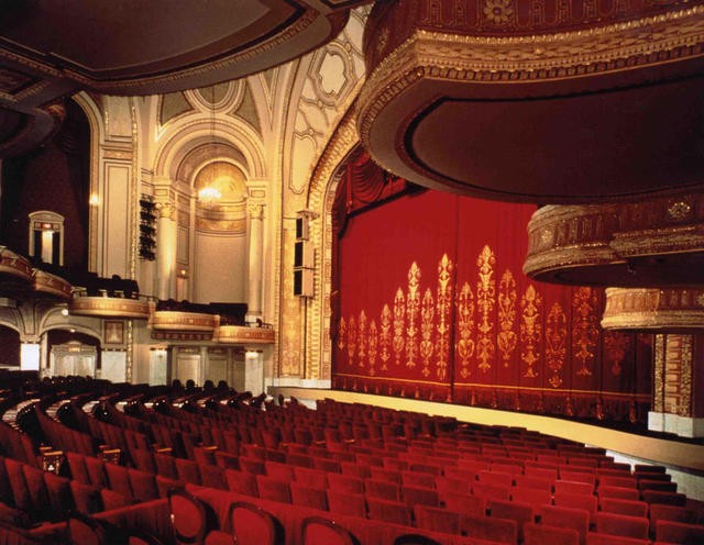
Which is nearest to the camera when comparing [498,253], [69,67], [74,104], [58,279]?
[69,67]

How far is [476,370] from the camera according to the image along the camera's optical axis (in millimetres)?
14328

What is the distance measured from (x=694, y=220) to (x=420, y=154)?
2496 mm

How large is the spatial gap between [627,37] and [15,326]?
20948 mm

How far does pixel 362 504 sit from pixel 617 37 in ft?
10.8

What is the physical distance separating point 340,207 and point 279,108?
14.4ft

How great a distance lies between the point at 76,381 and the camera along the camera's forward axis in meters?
17.9

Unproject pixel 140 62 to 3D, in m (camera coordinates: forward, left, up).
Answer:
(4.62, 1.51, 1.51)

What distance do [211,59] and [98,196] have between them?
19485mm

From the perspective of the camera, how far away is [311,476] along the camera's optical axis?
17.8ft

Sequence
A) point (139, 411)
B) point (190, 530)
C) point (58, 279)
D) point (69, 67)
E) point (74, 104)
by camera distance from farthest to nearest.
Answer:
1. point (74, 104)
2. point (58, 279)
3. point (139, 411)
4. point (69, 67)
5. point (190, 530)

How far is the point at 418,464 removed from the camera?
632 centimetres

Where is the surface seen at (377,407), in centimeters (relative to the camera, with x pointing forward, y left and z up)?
(1520, -61, -317)

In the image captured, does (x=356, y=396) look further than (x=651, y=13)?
Yes

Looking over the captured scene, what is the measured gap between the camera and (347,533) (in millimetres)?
3266

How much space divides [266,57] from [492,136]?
5.13ft

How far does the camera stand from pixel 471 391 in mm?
14438

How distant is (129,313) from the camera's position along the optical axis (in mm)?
19766

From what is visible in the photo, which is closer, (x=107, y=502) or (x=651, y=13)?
(x=651, y=13)

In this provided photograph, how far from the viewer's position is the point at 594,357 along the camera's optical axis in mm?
11789

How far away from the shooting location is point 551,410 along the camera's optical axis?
12516 millimetres

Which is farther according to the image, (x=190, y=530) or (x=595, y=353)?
(x=595, y=353)

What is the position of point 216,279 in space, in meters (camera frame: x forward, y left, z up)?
(25.31, 5.32, -0.28)
